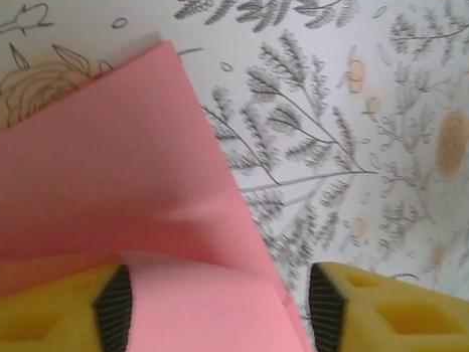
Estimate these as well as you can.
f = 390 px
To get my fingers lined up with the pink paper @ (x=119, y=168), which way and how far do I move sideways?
2.6cm left.

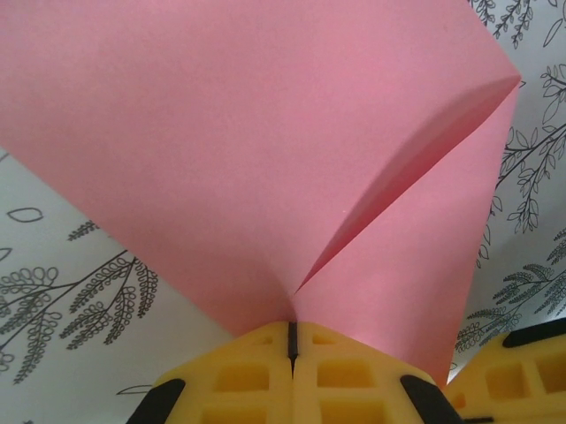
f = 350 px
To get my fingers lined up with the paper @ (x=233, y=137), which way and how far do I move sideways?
1.4cm left.

